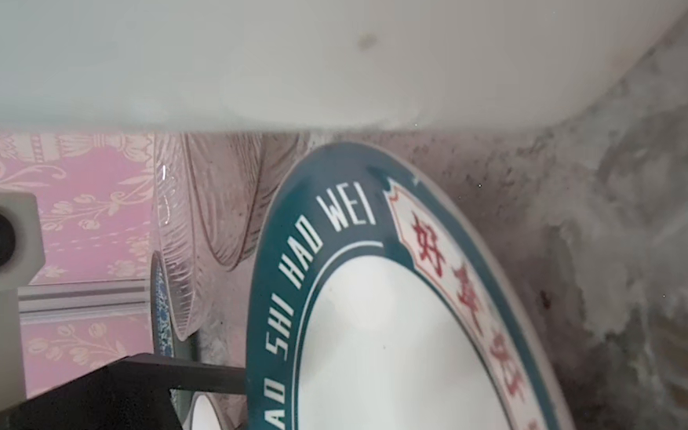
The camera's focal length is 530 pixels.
From the camera's point of view, is point (59,360) more than 200 cm away?
[A] No [B] Yes
A
Camera-to-point (432,342) range?
[A] 5.7 cm [B] 11.7 cm
B
Estimate depth: point (286,333).
[A] 31.7 cm [B] 19.4 cm
B
Point (686,428) — depth?
[A] 2.3 cm [B] 1.3 cm [C] 7.0 cm [D] 4.0 cm
C
